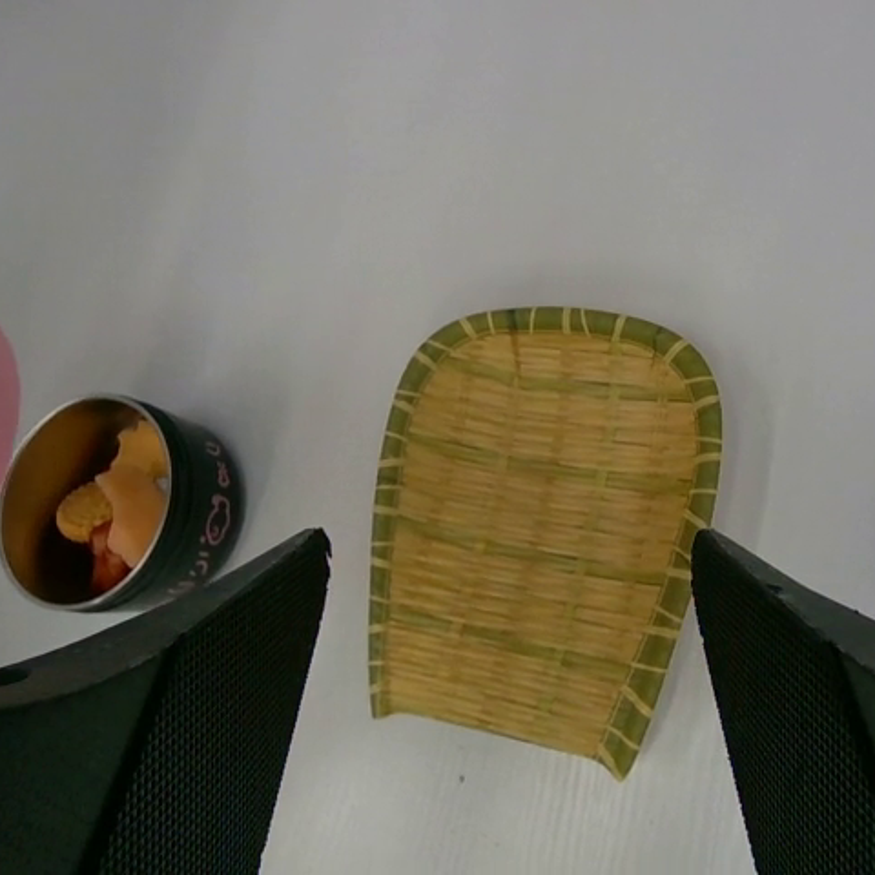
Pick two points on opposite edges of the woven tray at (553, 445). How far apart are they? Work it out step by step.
Physical span ≈ 20.6 cm
Edge pixels: (483, 728), (589, 311)
Apparent span = sqrt((589 - 483)^2 + (728 - 311)^2) = 430 px
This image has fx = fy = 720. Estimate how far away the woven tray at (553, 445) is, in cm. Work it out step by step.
Depth = focal length * physical span / apparent span = 720 * 20.6 / 430 = 34.5 cm
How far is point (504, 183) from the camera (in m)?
0.427
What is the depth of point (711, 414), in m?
0.327
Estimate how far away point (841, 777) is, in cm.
8.1
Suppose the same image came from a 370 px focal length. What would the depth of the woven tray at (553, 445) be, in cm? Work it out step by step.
Depth = focal length * physical span / apparent span = 370 * 20.6 / 430 = 17.7 cm
